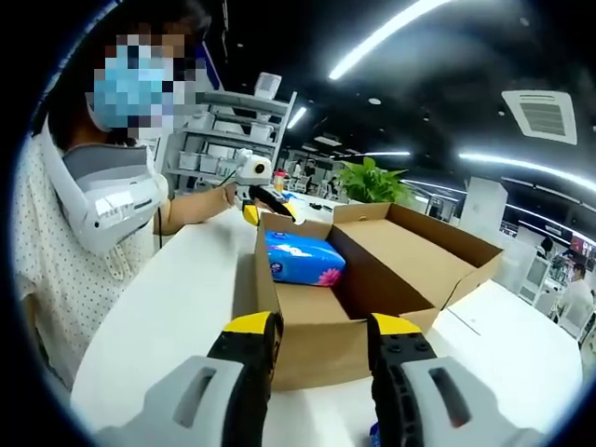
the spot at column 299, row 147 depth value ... 17.3 feet
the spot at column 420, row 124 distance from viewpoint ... 9.5 feet
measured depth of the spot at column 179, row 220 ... 1.4 feet
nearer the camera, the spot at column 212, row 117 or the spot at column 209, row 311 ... The spot at column 209, row 311
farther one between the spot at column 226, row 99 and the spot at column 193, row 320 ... The spot at column 226, row 99
